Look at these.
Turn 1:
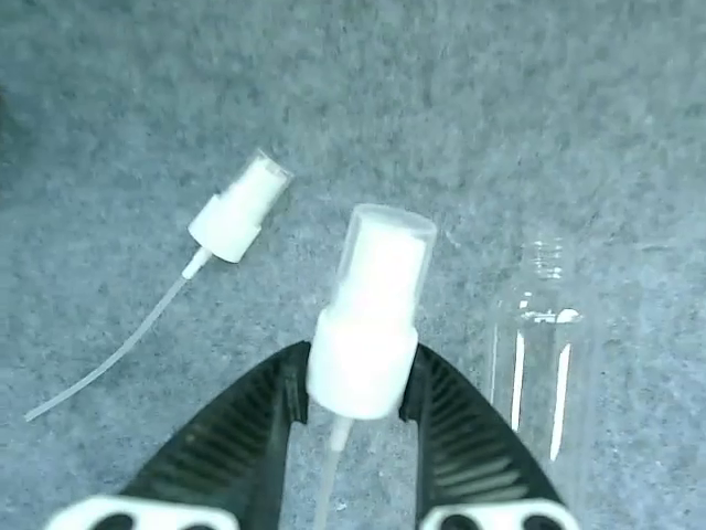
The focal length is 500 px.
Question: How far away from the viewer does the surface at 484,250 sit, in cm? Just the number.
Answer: 19.9

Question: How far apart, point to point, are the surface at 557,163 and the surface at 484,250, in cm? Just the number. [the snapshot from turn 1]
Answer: 4.2

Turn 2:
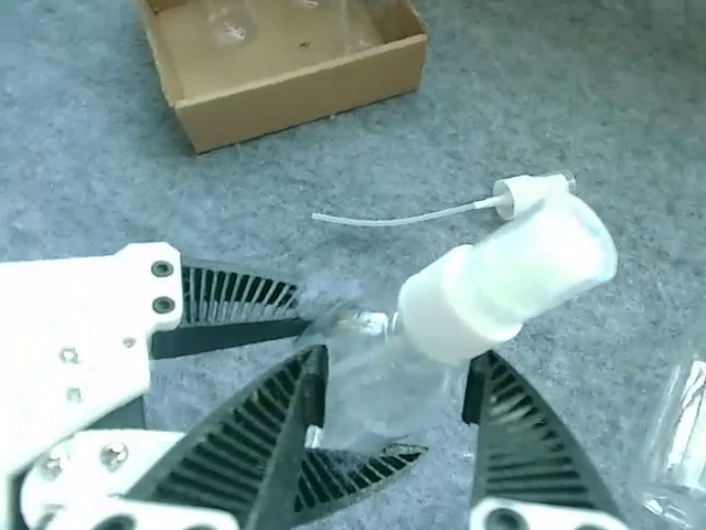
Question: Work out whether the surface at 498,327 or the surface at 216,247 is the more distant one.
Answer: surface at 216,247

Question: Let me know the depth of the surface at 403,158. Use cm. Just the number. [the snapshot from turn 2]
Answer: 30.2

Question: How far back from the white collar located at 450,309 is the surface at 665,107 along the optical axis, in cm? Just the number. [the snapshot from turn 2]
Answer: 21.2

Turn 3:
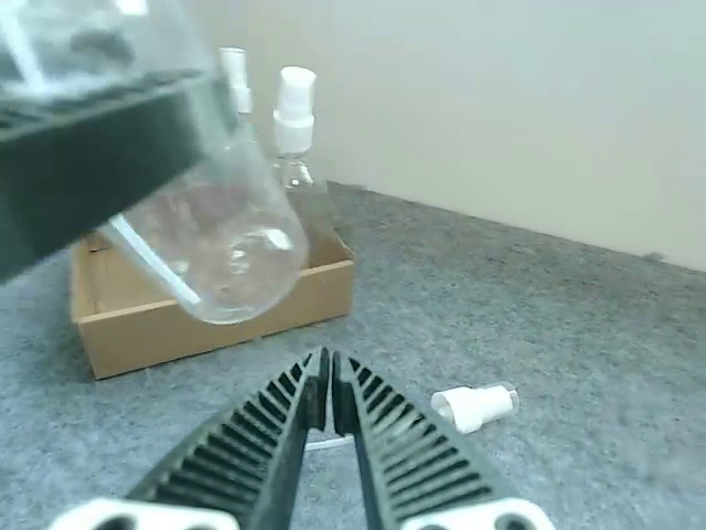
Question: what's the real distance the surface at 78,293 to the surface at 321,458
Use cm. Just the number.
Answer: 16.1

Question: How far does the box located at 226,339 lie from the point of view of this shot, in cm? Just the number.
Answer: 28.8

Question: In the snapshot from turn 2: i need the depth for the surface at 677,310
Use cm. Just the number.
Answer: 25.6

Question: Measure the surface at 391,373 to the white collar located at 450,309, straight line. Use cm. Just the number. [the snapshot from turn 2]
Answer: 3.1

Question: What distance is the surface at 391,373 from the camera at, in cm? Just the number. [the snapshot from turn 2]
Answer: 12.7

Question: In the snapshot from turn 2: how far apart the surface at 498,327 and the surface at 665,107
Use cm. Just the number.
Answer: 29.1

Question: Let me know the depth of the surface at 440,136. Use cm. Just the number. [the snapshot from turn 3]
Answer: 43.7

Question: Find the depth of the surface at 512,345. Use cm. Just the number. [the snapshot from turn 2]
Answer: 25.0

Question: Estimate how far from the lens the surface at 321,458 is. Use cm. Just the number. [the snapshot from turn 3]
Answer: 23.3

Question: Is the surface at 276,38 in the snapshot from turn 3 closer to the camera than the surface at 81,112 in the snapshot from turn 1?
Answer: no

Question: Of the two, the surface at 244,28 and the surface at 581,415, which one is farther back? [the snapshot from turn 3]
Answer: surface at 244,28

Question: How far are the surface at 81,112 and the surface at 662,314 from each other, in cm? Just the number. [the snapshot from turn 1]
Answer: 24.4

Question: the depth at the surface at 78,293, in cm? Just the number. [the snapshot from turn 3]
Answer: 27.4

